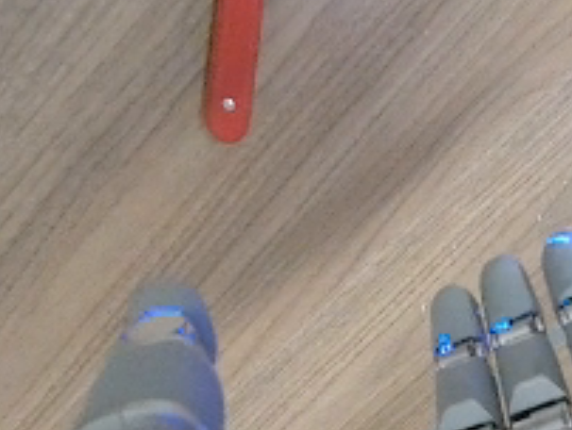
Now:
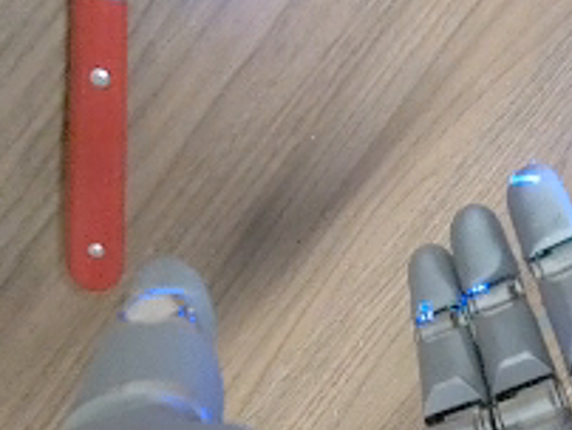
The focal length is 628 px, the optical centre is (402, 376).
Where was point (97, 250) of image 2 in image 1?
[230, 105]
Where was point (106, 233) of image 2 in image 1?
[239, 90]
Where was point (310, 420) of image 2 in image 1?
[398, 308]
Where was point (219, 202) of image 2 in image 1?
[336, 82]
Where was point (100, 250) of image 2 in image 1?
[232, 105]
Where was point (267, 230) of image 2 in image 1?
[376, 116]
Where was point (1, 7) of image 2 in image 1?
out of view
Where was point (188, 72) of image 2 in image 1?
out of view
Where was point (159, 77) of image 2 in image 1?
out of view
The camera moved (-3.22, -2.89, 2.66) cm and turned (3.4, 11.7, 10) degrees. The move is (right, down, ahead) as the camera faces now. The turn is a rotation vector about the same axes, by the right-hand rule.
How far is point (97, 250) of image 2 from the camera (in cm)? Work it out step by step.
Match in image 1: (230, 105)
Lens distortion: small, but non-square pixels can throw off triangulation
Depth: about 20.8 cm
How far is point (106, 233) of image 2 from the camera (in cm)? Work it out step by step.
Match in image 1: (239, 90)
Lens distortion: small, but non-square pixels can throw off triangulation
Depth: about 20.8 cm
